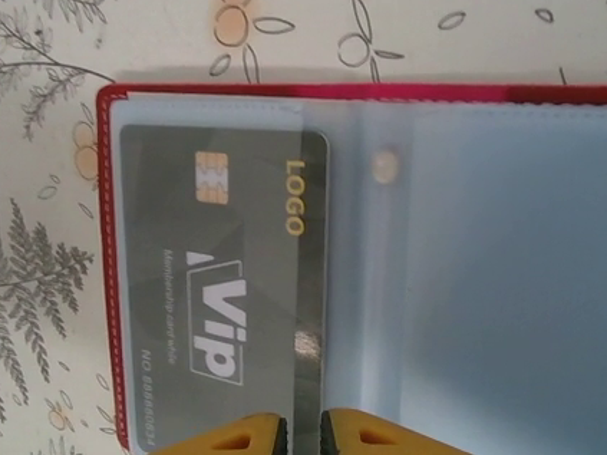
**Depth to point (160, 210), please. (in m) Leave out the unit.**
0.132

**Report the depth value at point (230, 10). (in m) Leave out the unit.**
0.128

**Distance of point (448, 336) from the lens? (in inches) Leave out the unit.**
4.2

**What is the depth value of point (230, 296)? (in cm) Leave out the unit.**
12.9

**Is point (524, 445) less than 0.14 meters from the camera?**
Yep.

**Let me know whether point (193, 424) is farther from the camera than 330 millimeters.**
Nope.

